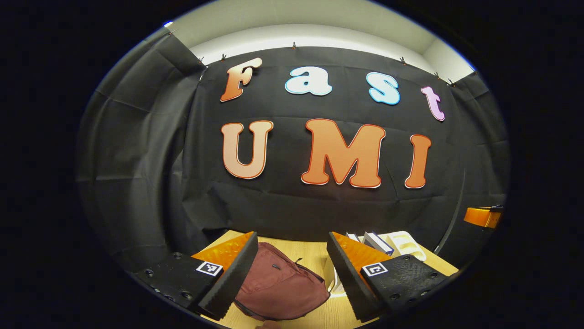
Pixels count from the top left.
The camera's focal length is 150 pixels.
range to the pale wooden tabletop at [315, 253]: 623 millimetres
spatial distance the spot at [241, 75] to the pale wooden tabletop at [315, 253]: 1237 millimetres
depth to the spot at [241, 75]: 702 millimetres
nearest to cam (the spot at [366, 256]|the spot at [176, 204]): the spot at [366, 256]
